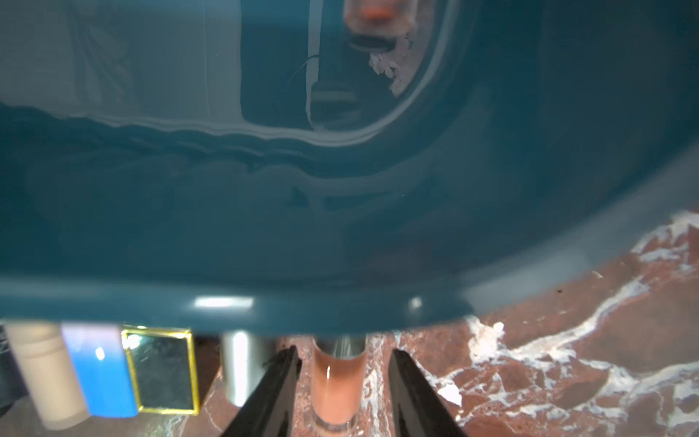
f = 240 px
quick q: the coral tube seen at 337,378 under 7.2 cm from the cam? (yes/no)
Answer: no
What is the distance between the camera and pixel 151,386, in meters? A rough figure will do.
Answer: Somewhere near 0.09 m.
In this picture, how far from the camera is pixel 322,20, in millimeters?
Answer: The camera is 70 mm from pixel 322,20.
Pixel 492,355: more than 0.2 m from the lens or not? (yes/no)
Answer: no
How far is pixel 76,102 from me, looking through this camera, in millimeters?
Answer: I'd say 75 mm.
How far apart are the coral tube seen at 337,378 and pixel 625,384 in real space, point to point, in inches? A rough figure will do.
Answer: 6 in
